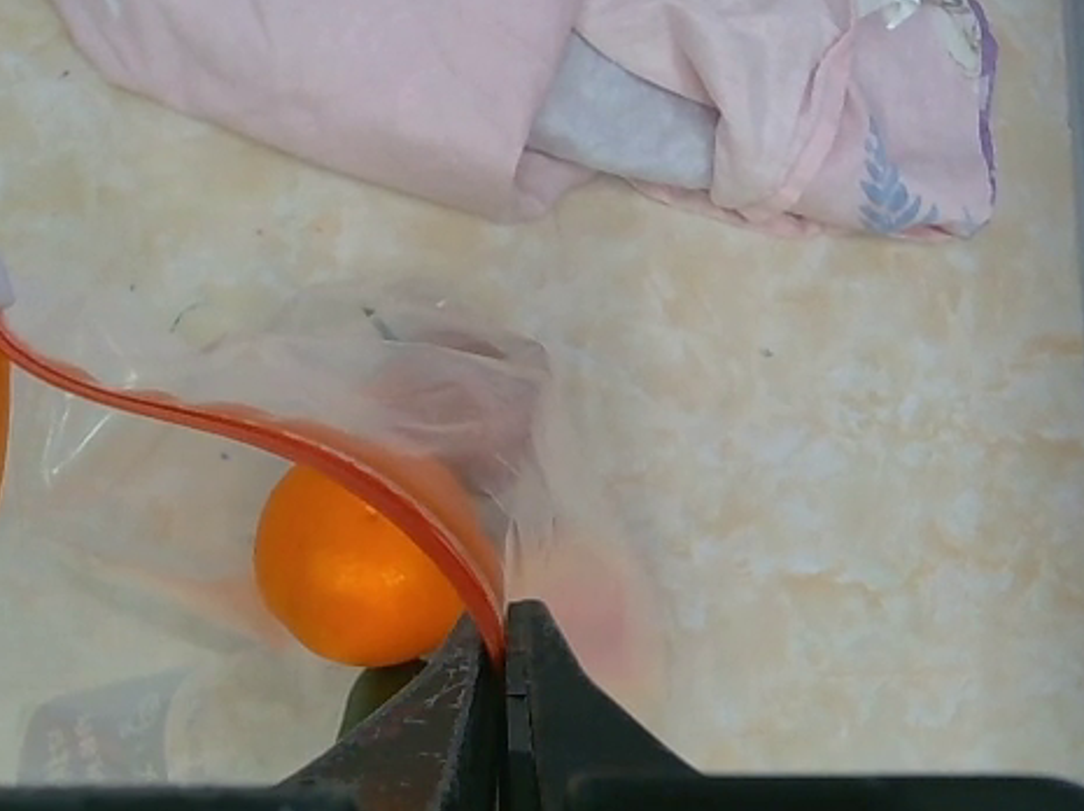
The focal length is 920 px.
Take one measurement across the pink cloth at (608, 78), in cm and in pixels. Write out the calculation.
Real size ≈ 38.2 cm
Edge pixels: (110, 78), (989, 78)
Apparent size = 989 - 110 = 879 px
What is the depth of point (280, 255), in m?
0.371
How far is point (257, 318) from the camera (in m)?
0.367
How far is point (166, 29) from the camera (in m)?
0.338
